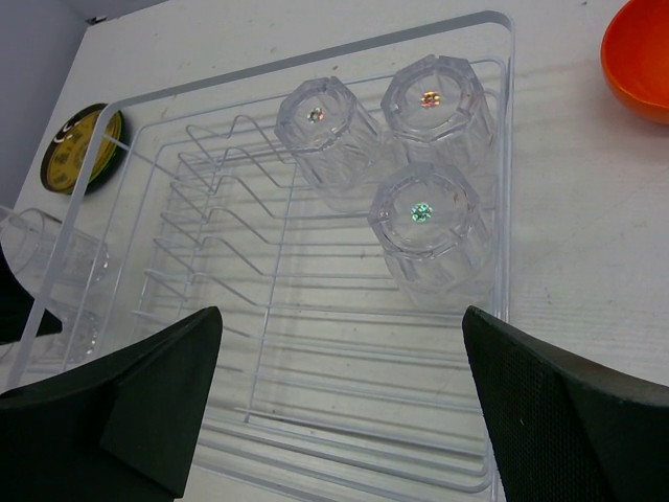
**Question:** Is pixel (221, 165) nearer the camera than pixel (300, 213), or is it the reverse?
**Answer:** pixel (300, 213)

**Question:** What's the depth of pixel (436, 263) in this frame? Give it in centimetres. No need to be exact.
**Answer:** 24

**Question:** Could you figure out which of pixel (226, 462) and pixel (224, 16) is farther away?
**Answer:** pixel (224, 16)

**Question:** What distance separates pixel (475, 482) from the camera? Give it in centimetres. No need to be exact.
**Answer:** 28

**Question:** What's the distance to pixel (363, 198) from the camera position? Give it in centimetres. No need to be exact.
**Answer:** 37

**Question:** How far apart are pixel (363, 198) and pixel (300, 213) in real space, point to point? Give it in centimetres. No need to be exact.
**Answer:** 8

